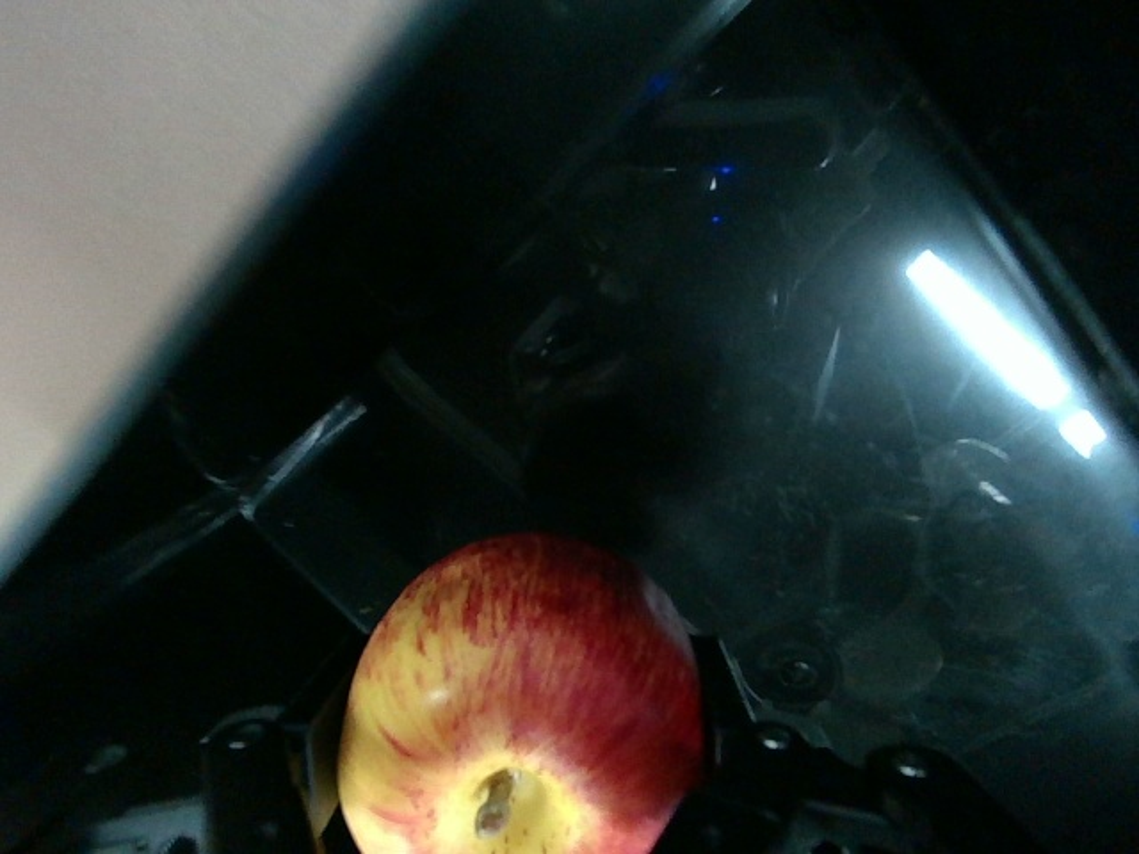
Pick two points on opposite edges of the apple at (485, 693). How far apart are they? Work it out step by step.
Real span ~ 6.3 cm
Endpoints: (349, 693), (700, 693)
Span in the image = 700 - 349 = 351 px
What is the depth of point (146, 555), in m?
0.207
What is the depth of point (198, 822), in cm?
9.0
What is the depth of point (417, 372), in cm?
19.1
